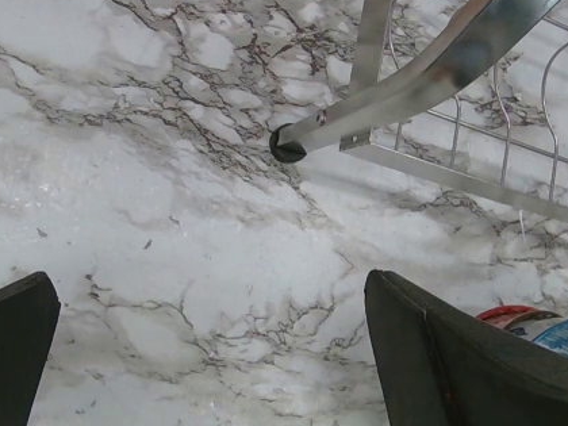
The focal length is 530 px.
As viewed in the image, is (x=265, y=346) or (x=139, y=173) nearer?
(x=139, y=173)

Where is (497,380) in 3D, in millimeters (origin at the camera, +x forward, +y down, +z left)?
(78, 24, -30)

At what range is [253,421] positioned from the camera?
0.308 m

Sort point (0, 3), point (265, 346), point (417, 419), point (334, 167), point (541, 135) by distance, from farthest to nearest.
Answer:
point (541, 135) → point (334, 167) → point (265, 346) → point (0, 3) → point (417, 419)

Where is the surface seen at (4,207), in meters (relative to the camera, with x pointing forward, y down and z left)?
(0.258, -0.003, 0.143)

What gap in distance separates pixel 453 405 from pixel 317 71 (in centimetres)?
26.6

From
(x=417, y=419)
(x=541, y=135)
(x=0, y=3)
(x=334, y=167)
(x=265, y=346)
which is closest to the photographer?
(x=417, y=419)

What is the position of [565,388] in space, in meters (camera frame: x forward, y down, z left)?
(0.070, 0.022, -0.035)

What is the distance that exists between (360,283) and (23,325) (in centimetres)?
24.3

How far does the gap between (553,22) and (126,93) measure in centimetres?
31.5

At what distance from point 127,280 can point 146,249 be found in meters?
0.020

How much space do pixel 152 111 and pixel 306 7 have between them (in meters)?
0.118

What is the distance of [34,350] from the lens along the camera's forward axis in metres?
0.128

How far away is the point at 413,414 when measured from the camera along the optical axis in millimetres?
114

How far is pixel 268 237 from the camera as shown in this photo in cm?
31.5

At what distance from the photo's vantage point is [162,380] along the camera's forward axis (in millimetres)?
288

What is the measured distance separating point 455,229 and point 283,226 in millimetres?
125

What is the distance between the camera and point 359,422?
1.099 feet

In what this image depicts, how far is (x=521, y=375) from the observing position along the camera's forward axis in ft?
0.255

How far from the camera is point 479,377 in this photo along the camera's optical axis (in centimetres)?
8.4

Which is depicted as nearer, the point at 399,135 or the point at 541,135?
the point at 399,135

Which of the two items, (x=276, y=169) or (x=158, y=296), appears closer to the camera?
(x=158, y=296)

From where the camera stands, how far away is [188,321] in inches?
11.59
